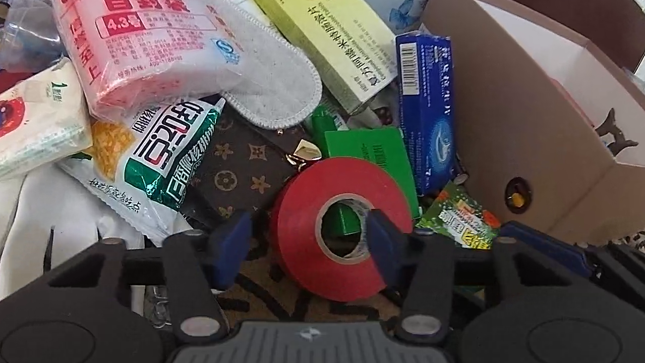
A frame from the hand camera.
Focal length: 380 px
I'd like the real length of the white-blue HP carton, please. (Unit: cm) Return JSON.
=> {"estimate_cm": 10.9}
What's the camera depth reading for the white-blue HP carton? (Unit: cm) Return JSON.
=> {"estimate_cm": 23.4}
